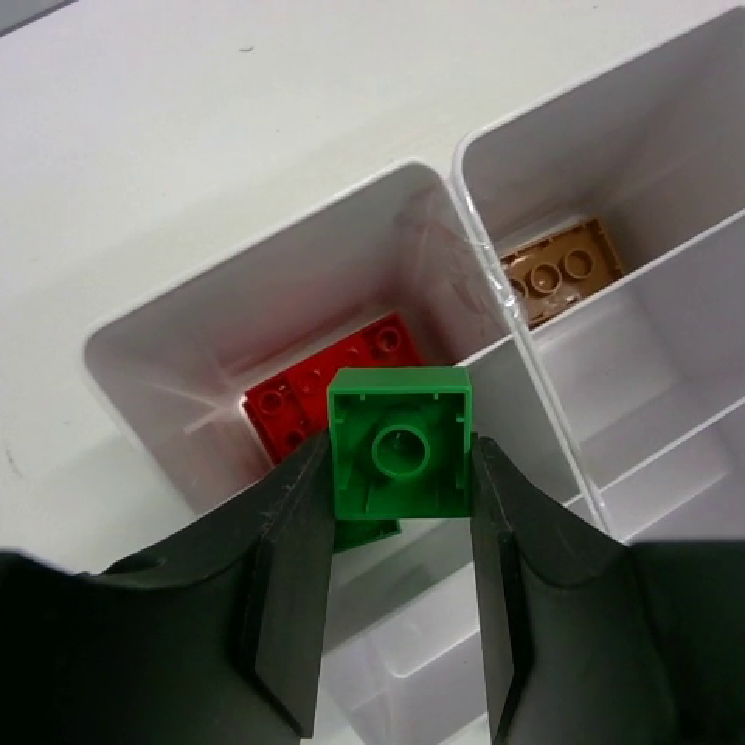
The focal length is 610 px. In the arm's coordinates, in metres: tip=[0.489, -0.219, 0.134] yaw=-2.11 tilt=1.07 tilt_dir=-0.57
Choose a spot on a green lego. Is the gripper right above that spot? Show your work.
Green lego: at (399, 419)
Going straight down, the gripper lands at: (403, 448)
Error right in the picture: about -0.001 m
Error up in the picture: about 0.006 m
Picture right, in the arm's axes = (cos(yaw), sin(yaw)) = (cos(-2.11), sin(-2.11)) = (-0.513, -0.858)
Picture up, in the arm's axes = (-sin(yaw), cos(yaw)) = (0.858, -0.513)
Move = error right * picture right + error up * picture up = -0.001 * (-0.513, -0.858) + 0.006 * (0.858, -0.513) = (0.006, -0.002) m
Target = tip + move = (0.489, -0.219) + (0.006, -0.002) = (0.495, -0.221) m
Distance to move = sqrt(0.006^2 + (-0.002)^2) = 0.006 m
Lined up (within 0.02 m)? 0.006 < 0.02, so yes
